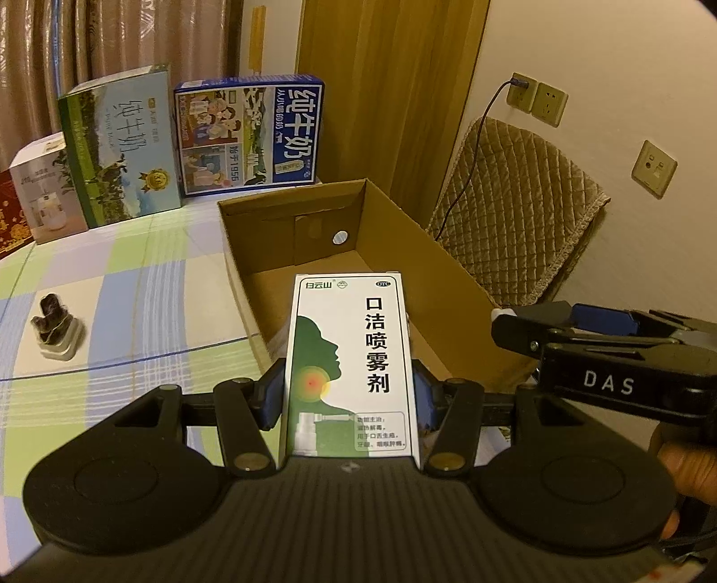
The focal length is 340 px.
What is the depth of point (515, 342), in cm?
15.7
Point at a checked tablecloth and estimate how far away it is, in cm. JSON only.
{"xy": [135, 278], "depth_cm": 43.2}
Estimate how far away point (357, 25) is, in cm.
55.7
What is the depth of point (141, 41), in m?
0.848
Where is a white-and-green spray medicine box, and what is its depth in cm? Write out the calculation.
Location: (350, 363)
Opposite edges: (286, 369), (412, 369)
Size in the image = 412 - 286 = 126 px
Actual size ≈ 4.8 cm
Distance = focal length · actual size / size in the image = 340 · 4.8 / 126 = 13.0 cm
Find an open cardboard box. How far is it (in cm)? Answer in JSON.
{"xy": [395, 251], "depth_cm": 44.1}
